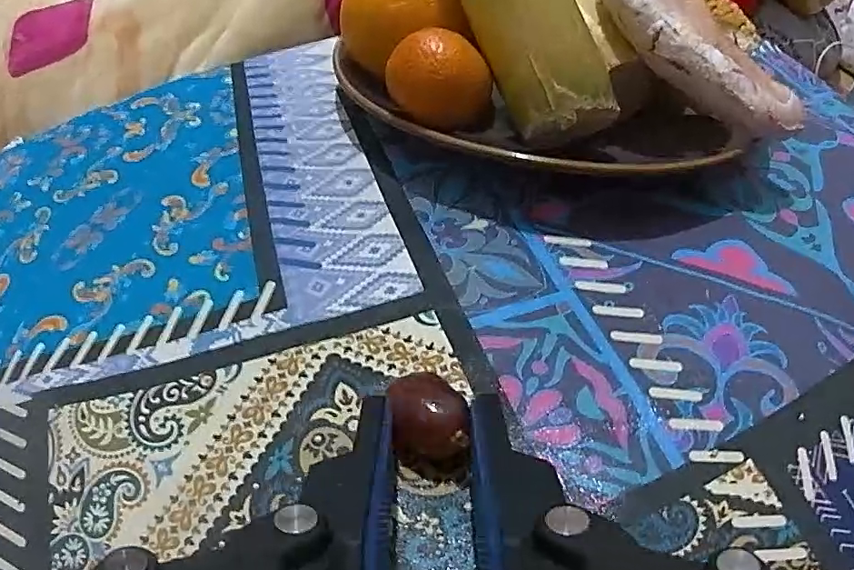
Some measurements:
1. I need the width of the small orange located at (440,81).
3 cm.
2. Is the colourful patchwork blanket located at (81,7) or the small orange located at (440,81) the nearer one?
The small orange.
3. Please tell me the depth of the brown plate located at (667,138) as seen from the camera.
20 cm.
